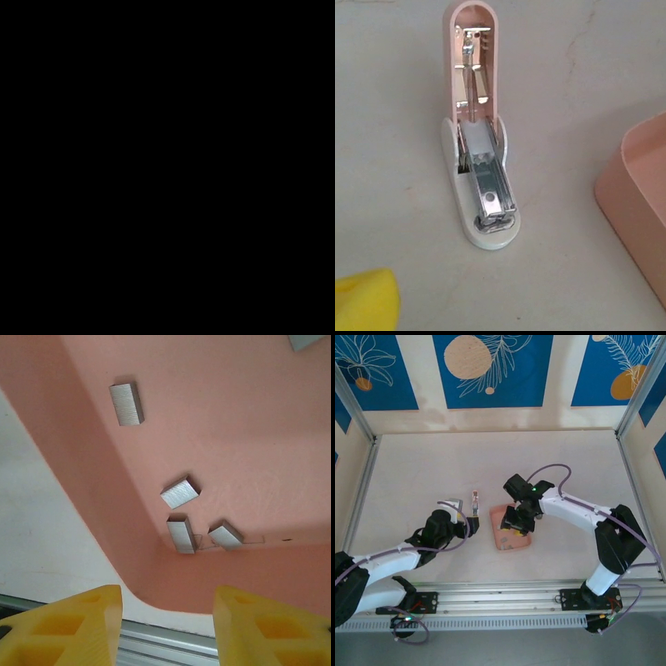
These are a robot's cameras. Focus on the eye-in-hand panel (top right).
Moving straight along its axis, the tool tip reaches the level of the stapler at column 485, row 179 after 77 mm.
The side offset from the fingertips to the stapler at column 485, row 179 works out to 24 mm to the left.
